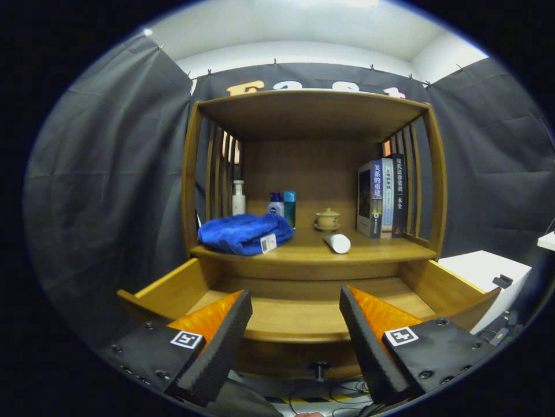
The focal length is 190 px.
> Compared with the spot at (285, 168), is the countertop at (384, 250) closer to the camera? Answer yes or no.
yes
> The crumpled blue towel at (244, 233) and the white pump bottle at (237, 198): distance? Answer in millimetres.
My estimate is 295 mm.
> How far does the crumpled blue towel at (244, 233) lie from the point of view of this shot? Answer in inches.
13.7 in or so.
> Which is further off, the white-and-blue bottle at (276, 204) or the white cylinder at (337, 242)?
The white-and-blue bottle, I'd say.
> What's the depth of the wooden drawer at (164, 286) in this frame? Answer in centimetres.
I'd say 26.0 cm.
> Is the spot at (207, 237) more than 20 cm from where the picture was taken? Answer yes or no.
yes
